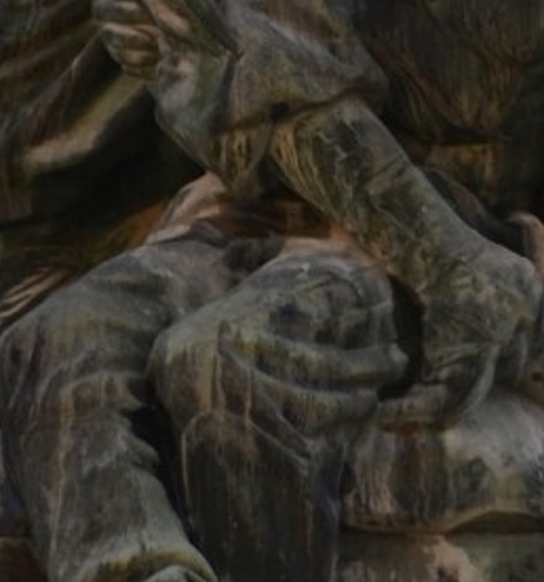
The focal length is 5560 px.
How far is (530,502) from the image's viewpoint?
813 centimetres

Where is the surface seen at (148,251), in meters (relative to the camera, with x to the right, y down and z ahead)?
(-0.19, -0.06, 8.52)

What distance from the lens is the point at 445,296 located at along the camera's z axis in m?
8.27

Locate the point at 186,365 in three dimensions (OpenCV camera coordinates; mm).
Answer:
(-122, 107, 7964)

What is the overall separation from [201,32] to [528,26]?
0.54 m

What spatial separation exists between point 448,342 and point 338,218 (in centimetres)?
29

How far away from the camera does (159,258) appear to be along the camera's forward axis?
8.49 meters

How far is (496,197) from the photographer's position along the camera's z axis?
28.4ft

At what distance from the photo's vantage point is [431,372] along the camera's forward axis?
27.0 feet

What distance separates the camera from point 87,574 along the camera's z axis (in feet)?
25.3

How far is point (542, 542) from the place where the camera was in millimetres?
8175

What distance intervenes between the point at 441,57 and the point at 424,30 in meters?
0.05

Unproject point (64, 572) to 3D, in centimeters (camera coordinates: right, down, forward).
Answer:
(-29, 39, 781)

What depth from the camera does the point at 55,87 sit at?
30.4 ft

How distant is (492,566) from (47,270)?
156 cm

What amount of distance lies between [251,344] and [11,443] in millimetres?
450

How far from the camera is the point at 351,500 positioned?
807cm

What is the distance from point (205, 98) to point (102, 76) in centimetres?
73
